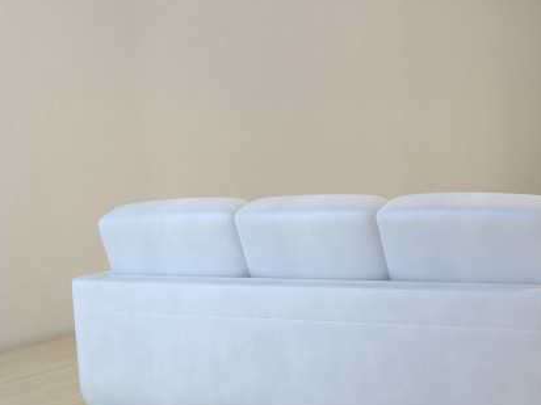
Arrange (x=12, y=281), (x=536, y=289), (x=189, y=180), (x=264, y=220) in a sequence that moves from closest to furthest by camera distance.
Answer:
(x=536, y=289)
(x=264, y=220)
(x=12, y=281)
(x=189, y=180)

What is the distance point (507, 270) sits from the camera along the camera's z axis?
352 centimetres

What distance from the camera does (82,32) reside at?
22.9 ft

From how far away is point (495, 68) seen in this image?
11.4 meters

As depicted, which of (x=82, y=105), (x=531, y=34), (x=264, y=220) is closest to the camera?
(x=264, y=220)

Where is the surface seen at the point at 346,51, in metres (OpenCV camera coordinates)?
(0.60, -1.19, 9.24)

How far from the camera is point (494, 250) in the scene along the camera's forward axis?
11.5ft

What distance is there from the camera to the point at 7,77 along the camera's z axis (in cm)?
653

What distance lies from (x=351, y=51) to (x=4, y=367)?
4.40 metres

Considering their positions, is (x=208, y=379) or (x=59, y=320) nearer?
(x=208, y=379)

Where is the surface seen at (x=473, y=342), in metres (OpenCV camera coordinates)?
(0.61, 0.43, 3.47)

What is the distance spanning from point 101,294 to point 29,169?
2426mm

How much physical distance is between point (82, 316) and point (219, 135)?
3.64 meters

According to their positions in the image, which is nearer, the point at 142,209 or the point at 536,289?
the point at 536,289

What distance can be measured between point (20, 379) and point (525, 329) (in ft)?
9.70

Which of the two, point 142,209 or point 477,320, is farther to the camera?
point 142,209

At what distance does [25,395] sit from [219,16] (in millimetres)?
3560

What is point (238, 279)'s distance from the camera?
4.13 metres

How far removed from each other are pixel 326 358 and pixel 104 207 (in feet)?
11.5

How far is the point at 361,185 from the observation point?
9400 mm

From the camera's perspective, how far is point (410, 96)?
1006 centimetres

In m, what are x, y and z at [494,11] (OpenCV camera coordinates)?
(2.21, -1.90, 11.42)

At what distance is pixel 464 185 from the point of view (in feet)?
35.6
